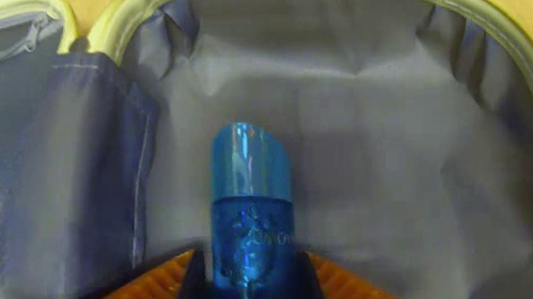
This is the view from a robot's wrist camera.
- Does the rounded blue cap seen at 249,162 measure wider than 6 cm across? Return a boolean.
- false
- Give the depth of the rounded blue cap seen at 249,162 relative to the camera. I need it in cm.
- Looks like 14.8 cm.
